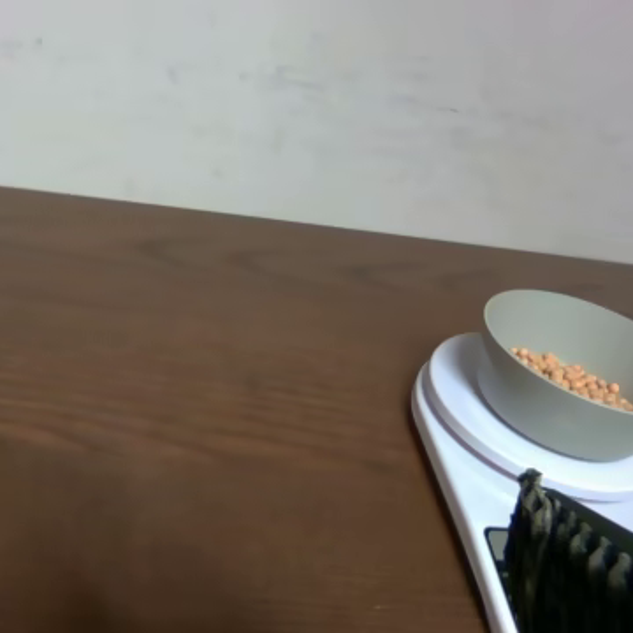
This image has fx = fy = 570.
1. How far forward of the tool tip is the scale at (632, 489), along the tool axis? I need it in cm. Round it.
About 16 centimeters
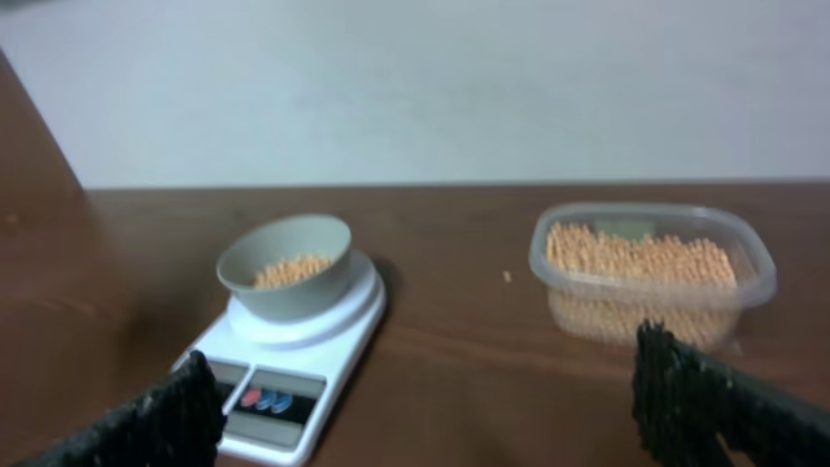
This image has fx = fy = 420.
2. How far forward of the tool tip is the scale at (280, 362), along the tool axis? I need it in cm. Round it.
About 19 centimeters
